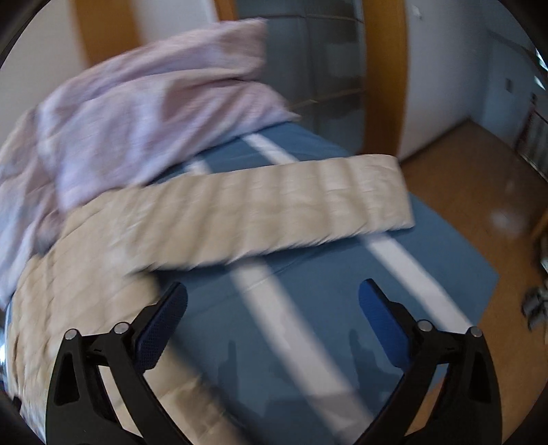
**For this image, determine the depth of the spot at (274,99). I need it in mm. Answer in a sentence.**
The distance between the lens and the spot at (274,99) is 422 mm.

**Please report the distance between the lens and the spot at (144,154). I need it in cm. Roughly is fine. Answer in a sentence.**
The spot at (144,154) sits 34 cm from the camera.

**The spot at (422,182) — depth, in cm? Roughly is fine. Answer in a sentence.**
The camera is separated from the spot at (422,182) by 124 cm.

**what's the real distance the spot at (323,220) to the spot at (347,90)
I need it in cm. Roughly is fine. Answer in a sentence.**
The distance separating the spot at (323,220) and the spot at (347,90) is roughly 125 cm.

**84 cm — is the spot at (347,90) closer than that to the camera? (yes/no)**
no

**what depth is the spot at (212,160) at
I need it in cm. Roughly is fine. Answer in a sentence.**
Looking through the camera, the spot at (212,160) is about 41 cm away.

